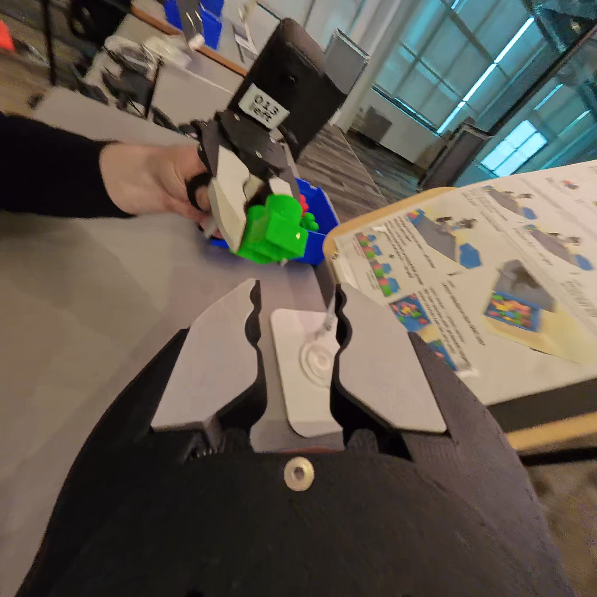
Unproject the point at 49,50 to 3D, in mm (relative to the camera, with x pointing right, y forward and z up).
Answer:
(-1360, 1367, 1354)

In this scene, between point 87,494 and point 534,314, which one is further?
point 534,314

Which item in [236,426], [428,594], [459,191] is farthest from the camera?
[459,191]

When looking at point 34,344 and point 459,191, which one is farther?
point 459,191

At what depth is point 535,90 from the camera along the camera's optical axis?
4.207 feet

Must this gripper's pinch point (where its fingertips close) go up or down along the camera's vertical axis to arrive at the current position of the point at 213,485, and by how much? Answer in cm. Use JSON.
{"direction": "down", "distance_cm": 4.4}

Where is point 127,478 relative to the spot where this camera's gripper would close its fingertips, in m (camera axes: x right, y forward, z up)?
(-0.037, -0.092, -0.045)

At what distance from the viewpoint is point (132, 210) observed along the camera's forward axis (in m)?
0.31

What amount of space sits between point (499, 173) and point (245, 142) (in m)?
6.67

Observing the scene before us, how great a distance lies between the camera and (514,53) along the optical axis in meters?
4.69

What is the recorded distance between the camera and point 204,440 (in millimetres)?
63

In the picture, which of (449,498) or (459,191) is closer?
(449,498)

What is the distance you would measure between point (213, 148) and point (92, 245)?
0.32m

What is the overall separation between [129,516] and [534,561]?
2.79 inches

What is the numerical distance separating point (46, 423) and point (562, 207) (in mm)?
668

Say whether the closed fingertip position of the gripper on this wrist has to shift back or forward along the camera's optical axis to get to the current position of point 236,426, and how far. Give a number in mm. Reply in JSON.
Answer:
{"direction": "back", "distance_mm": 76}

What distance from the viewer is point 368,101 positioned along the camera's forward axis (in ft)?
15.55

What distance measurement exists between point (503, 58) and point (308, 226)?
7.11 metres

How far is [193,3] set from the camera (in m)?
1.16

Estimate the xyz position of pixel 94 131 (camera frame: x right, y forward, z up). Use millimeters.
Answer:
(-443, 544, 364)

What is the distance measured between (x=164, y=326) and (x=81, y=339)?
93 millimetres

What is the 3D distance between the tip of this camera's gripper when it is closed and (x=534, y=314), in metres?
0.29

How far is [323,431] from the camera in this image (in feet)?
1.28

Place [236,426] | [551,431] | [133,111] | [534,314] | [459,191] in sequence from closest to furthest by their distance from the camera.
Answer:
[236,426] < [551,431] < [534,314] < [459,191] < [133,111]

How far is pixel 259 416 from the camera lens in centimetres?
7.7

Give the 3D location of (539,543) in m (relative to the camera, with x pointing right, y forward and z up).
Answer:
(0.043, 0.045, -0.044)

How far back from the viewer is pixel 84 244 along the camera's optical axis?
38.7 centimetres
